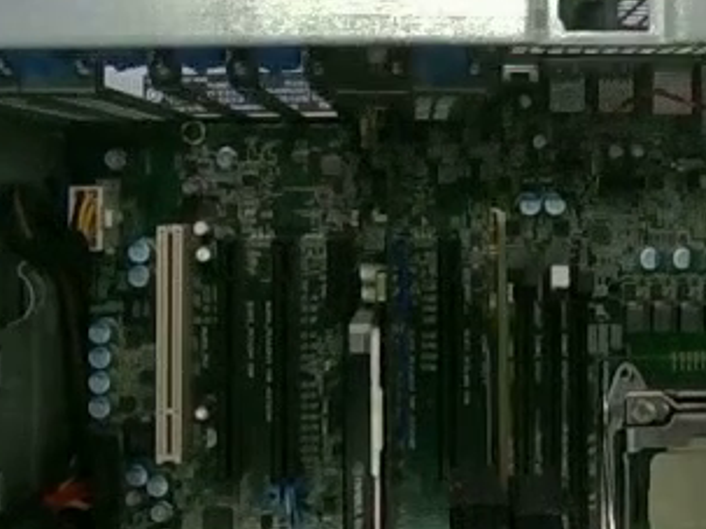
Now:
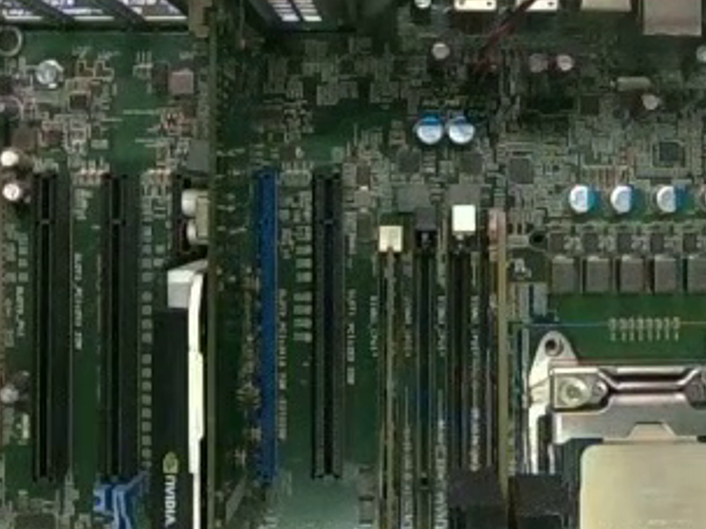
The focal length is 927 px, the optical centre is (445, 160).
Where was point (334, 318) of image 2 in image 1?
[456, 352]
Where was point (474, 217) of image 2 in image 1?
[568, 275]
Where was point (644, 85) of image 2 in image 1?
[699, 165]
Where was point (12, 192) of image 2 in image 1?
[203, 254]
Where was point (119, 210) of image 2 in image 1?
[288, 269]
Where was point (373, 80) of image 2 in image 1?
[483, 162]
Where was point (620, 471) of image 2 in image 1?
[681, 475]
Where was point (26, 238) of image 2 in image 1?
[209, 289]
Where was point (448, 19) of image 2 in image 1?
[544, 116]
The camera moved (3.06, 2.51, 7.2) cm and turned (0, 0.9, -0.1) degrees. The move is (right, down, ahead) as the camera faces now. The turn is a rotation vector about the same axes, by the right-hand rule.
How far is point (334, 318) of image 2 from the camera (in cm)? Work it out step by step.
Same point in image 1: (456, 352)
Lens distortion: small
With the camera's turn undone = (456, 352) rotated by (0, -0.9, 0.1) degrees = (441, 352)
Shift in x = 441 - 334 = 107 px
Pixels from centre = 441 - 445 = -4 px
Depth = (focal length × move right - pixels from centre × move ahead) / shift = (927 × 3.06 - (-4) × 7.2) / 107 = (2836.62 - (-28.8)) / 107 = 2865.42 / 107 = 26.8 cm
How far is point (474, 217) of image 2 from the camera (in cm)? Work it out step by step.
Same point in image 1: (568, 275)
Lens distortion: small
With the camera's turn undone = (568, 275) rotated by (0, -0.9, 0.1) degrees = (553, 275)
Shift in x = 553 - 474 = 79 px
Pixels from centre = 553 - 445 = 108 px
Depth = (focal length × move right - pixels from centre × move ahead) / shift = (927 × 3.06 - 108 × 7.2) / 79 = (2836.62 - 777.6) / 79 = 2059.02 / 79 = 26.1 cm
